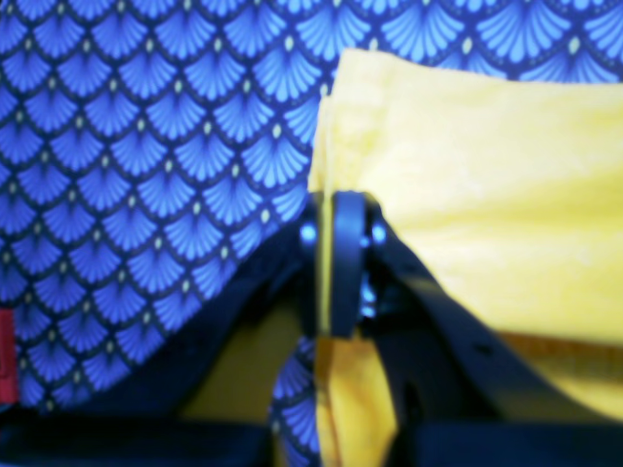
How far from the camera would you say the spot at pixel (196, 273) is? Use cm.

18.3 centimetres

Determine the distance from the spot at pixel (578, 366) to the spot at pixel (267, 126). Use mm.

166 millimetres

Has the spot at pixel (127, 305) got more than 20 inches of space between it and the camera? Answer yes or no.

no

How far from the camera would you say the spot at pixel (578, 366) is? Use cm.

12.8 centimetres

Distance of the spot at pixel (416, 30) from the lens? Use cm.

15.0 centimetres

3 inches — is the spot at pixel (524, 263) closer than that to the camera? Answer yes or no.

no

